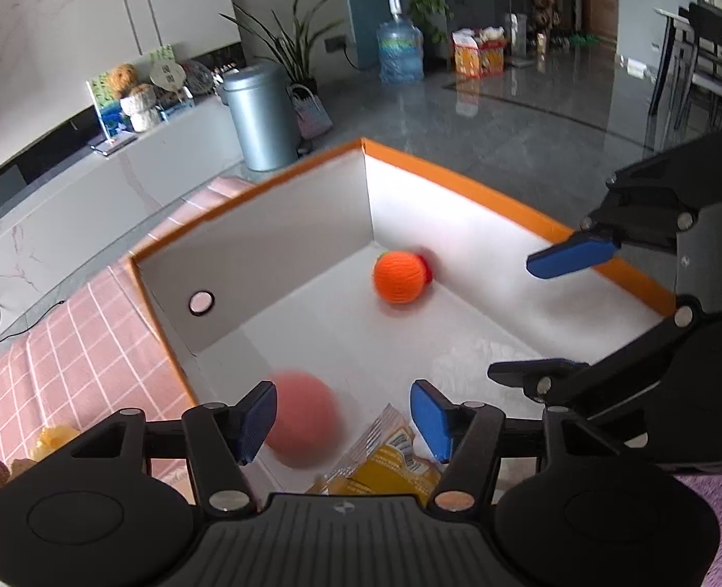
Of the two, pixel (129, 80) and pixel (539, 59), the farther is pixel (539, 59).
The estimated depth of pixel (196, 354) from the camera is 11.6 inches.
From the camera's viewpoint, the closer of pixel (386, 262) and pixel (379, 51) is pixel (386, 262).
